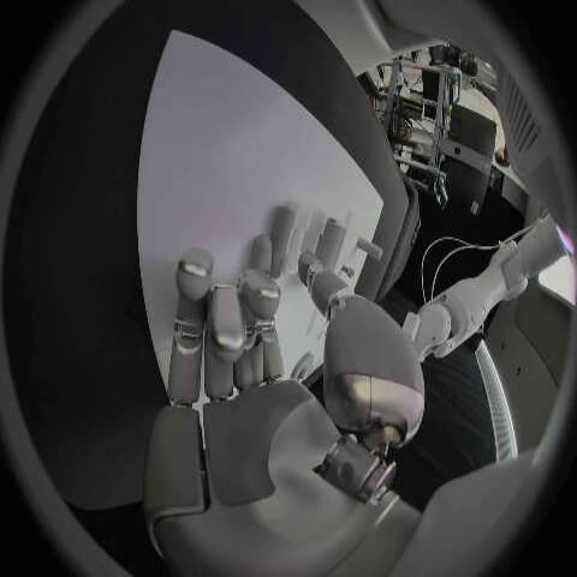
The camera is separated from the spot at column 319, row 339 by 31.7 cm.
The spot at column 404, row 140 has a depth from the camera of 70.3 cm.
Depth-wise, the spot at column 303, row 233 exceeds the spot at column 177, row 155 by 8.0 cm.
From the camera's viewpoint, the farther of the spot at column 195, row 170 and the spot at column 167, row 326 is the spot at column 167, row 326.
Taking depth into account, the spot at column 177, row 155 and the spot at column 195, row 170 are 1.3 cm apart.
